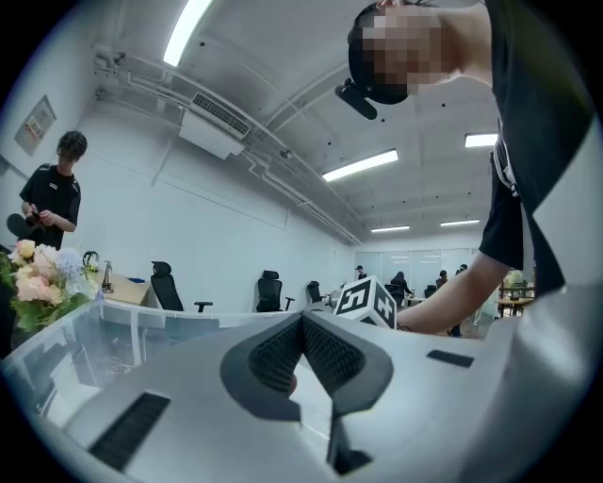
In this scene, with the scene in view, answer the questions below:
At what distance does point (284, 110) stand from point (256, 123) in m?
0.58

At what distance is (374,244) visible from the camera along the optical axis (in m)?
5.35

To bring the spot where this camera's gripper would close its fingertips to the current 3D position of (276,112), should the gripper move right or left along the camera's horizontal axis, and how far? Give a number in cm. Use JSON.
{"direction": "left", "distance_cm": 35.8}

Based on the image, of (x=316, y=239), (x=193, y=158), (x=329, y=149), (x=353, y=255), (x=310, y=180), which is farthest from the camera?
(x=353, y=255)

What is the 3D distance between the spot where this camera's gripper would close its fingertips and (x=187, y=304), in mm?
2434

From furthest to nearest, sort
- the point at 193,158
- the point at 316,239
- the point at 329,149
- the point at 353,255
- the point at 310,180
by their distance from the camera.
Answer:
the point at 353,255
the point at 316,239
the point at 310,180
the point at 329,149
the point at 193,158

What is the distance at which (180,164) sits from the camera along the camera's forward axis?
1.61m

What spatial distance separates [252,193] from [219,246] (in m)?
1.21

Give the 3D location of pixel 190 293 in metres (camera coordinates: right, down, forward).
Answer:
(-1.634, 0.769, 1.708)

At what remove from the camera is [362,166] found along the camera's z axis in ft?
6.06

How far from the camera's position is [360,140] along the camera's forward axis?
2.20 meters

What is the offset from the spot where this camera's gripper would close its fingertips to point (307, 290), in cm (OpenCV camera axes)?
(13.8, 121.4, 348.0)

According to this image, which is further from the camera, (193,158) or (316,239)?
(316,239)

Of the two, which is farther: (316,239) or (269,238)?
(316,239)

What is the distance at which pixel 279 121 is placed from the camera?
6.082ft

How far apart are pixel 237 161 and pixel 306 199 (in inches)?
61.47

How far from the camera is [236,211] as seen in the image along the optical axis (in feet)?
7.73

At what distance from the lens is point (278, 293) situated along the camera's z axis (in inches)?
102.51

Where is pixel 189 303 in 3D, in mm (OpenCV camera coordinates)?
(-1647, 908, 1673)

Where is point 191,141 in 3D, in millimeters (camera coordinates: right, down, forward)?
(-1633, -1491, 1525)

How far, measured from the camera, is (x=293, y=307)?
3.16 metres

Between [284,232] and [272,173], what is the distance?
1319mm

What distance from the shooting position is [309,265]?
3727mm

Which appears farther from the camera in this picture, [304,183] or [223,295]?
[304,183]

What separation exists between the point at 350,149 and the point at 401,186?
6.448 ft

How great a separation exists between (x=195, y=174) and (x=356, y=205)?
4.61 meters

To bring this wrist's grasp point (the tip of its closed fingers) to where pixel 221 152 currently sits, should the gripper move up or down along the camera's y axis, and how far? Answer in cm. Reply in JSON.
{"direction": "up", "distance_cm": 144.2}
